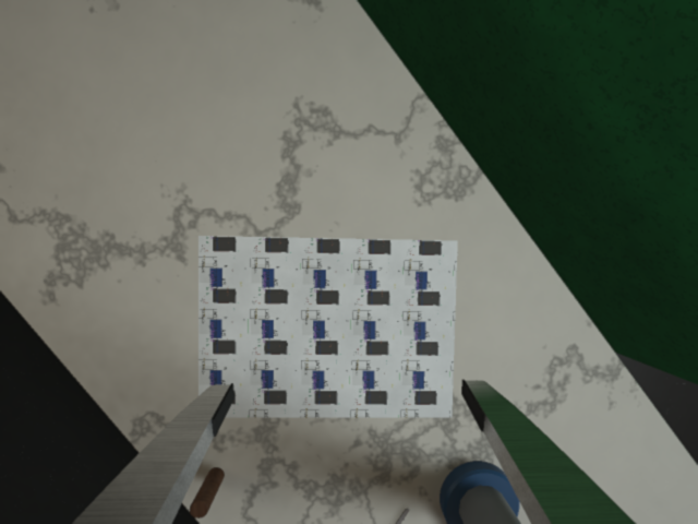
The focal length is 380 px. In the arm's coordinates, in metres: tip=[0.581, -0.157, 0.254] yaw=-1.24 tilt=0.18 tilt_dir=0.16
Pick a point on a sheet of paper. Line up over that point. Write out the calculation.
Sheet of paper: at (328, 325)
Spot straight below the gripper: (338, 291)
Offset right in the image ≈ -0.013 m
Offset up in the image ≈ -0.040 m
Image right, in the arm's axes = (cos(yaw), sin(yaw)) = (cos(-1.24), sin(-1.24)) = (0.325, -0.946)
Image up, in the arm's axes = (-sin(yaw), cos(yaw)) = (0.946, 0.325)
Move = offset right × image right + offset up × image up = -0.013 × (0.325, -0.946) + (-0.040) × (0.946, 0.325) = (-0.042, -0.001) m
Target = tip + move = (0.581, -0.157) + (-0.042, -0.001) = (0.539, -0.158) m
Length of the move = √((-0.042)² + (-0.001)²) = 0.042 m
Lined up before the move (within 0.02 m)? 0.042 ≥ 0.02, so no
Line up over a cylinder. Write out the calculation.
Cylinder: at (206, 492)
Spot straight below the gripper: (338, 291)
Offset right in the image ≈ -0.144 m
Offset up in the image ≈ -0.203 m
Image right, in the arm's axes = (cos(yaw), sin(yaw)) = (cos(-1.24), sin(-1.24)) = (0.325, -0.946)
Image up, in the arm's axes = (-sin(yaw), cos(yaw)) = (0.946, 0.325)
Move = offset right × image right + offset up × image up = -0.144 × (0.325, -0.946) + (-0.203) × (0.946, 0.325) = (-0.239, 0.070) m
Target = tip + move = (0.581, -0.157) + (-0.239, 0.070) = (0.342, -0.087) m
Length of the move = √((-0.239)² + 0.070²) = 0.249 m
Lined up before the move (within 0.02 m)? 0.249 ≥ 0.02, so no
